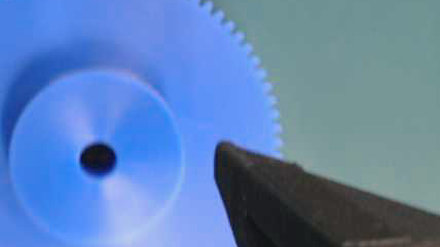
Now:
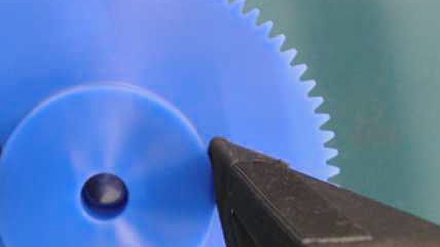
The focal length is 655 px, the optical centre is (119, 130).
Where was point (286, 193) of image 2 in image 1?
on the gripper
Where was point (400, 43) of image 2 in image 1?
out of view
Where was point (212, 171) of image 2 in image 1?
moved
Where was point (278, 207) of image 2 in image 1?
on the gripper
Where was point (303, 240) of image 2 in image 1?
on the gripper
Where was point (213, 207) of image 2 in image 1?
moved
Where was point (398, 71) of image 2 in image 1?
out of view
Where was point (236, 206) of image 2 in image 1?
on the gripper
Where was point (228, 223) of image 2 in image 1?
on the gripper
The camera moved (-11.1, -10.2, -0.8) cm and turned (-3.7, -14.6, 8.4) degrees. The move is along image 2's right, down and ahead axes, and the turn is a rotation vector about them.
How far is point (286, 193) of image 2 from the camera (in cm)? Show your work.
In image 1: it moves with the camera, so can't triangulate
Estimated depth ≈ 11.8 cm
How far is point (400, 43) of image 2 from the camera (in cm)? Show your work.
In image 1: out of view, so can't triangulate
Estimated depth ≈ 25.2 cm
